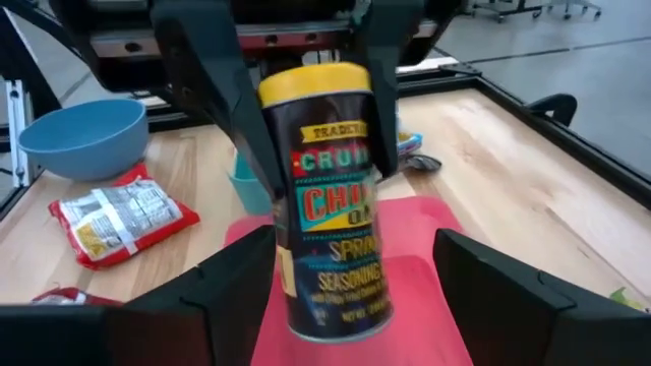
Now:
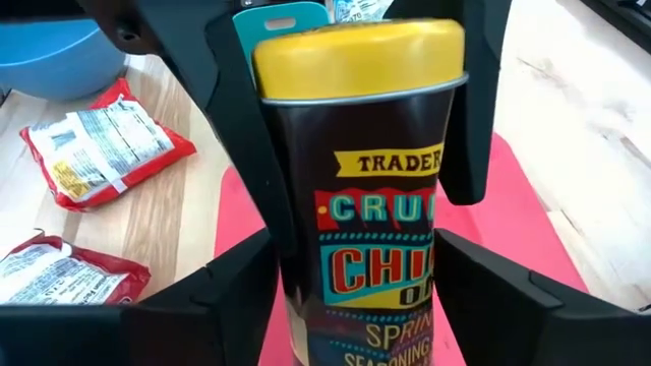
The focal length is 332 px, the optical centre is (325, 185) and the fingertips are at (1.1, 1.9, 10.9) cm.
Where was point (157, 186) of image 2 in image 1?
[163, 250]
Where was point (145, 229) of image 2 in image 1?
[151, 284]
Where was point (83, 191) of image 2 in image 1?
[101, 251]
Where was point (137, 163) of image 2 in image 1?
[150, 228]
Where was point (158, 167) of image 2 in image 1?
[166, 233]
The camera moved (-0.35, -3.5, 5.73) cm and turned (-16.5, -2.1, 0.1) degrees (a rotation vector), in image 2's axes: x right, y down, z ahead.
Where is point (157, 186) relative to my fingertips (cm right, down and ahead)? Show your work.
In image 1: (163, 250)
Lens distortion: small
With the camera's turn undone = (163, 250) rotated by (16.5, 2.1, -0.1) degrees = (180, 153)
Disparity in y = 153 - 186 = -33 px
Pixels from centre = 153 - 185 = -32 px
Depth = (focal length * move down - pixels from centre * move ahead) / disparity = (332 * (-3.5) - (-32) * 5.73) / (-33) = (-1162 - (-183.36)) / (-33) = -978.64 / (-33) = 29.7 cm
Right of the camera = (x - centre x) * depth / focal length = (157 - 325) * 29.7 / 332 = -15.0 cm
Down from the camera = (y - centre y) * depth / focal length = (186 - 185) * 29.7 / 332 = 0.1 cm
Offset = (right, down, depth) - fingertips = (-15.0, 0.1, 29.7) - (1.1, 1.9, 10.9) = (-16.1, -1.8, 18.8) cm
Would the fingertips close on that exact spot? no
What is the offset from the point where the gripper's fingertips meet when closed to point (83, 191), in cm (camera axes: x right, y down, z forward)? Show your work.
In image 1: (101, 251)
Lens distortion: small
With the camera's turn undone = (101, 251) rotated by (16.5, 2.1, -0.1) degrees = (121, 154)
Disparity in x = 121 - 83 = 38 px
Pixels from centre = 121 - 325 = -204 px
Depth = (focal length * move right - pixels from centre * move ahead) / disparity = (332 * (-0.35) - (-204) * 5.73) / 38 = (-116.2 - (-1168.92)) / 38 = 1052.72 / 38 = 27.7 cm
Right of the camera: about -20.4 cm
Down from the camera: about 0.5 cm
Offset = (right, down, depth) - fingertips = (-20.4, 0.5, 27.7) - (1.1, 1.9, 10.9) = (-21.5, -1.4, 16.8) cm
Would the fingertips close on that exact spot? no
